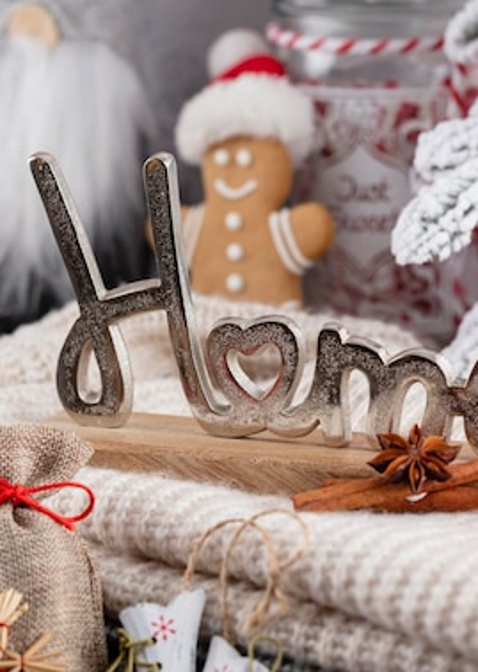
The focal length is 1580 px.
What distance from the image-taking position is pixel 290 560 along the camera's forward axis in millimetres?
691

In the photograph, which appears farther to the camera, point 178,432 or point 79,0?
point 79,0

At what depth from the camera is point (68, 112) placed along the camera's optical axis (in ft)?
3.90

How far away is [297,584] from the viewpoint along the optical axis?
0.69 meters

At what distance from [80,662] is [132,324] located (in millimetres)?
381

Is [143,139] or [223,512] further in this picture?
[143,139]

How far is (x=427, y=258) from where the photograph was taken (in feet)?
2.86

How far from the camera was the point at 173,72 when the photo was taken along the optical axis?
1.37 metres

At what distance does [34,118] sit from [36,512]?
0.52m

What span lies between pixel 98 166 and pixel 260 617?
571 mm

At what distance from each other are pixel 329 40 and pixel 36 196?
245 millimetres

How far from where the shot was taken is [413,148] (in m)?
1.13

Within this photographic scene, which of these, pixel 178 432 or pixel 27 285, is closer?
pixel 178 432

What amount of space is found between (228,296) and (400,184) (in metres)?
0.15

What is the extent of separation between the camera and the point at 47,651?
69 centimetres

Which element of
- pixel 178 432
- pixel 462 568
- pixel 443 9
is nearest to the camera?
pixel 462 568

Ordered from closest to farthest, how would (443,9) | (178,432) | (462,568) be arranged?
1. (462,568)
2. (178,432)
3. (443,9)

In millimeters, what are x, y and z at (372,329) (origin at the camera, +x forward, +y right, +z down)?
(1055, 89, -4)

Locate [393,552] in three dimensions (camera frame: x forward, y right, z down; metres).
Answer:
(0.67, 0.07, 0.09)

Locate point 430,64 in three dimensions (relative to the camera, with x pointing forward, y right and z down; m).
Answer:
(1.13, 0.14, -0.20)

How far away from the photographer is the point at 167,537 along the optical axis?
0.73 meters

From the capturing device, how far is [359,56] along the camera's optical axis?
44.7 inches

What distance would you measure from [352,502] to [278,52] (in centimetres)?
56
